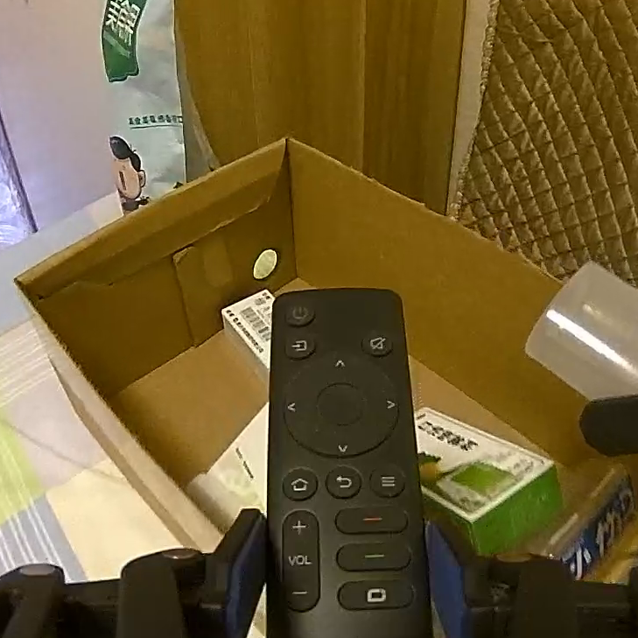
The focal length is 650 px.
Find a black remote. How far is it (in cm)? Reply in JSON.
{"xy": [347, 578], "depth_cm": 14.1}
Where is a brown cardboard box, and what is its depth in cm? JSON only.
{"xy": [129, 301], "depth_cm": 40.3}
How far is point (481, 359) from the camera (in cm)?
40.9
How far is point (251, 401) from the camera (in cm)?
44.0
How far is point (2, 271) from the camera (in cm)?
54.0
